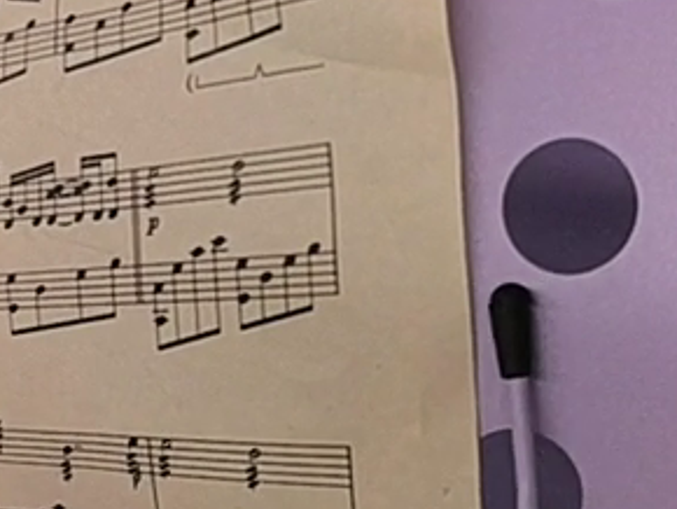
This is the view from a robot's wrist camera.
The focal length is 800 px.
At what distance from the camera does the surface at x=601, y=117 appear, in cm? About 10.9 centimeters from the camera.
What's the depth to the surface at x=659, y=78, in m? Close to 0.106 meters.
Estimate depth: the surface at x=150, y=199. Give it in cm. It's roughly 13.2 centimeters from the lens.
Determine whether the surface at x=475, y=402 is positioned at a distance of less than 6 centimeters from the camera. No.
